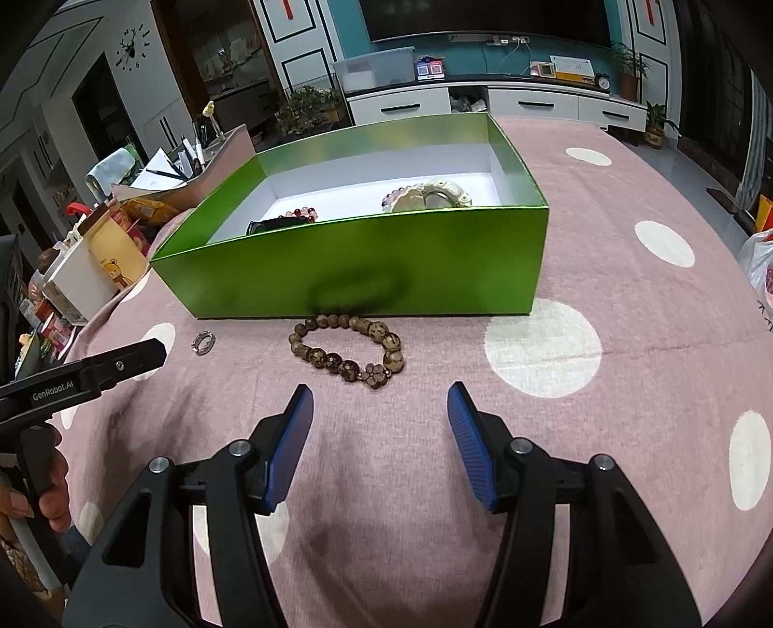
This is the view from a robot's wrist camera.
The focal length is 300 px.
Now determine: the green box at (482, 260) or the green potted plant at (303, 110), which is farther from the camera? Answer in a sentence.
I'd go with the green potted plant.
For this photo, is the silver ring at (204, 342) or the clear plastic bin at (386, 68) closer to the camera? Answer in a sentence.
The closer one is the silver ring.
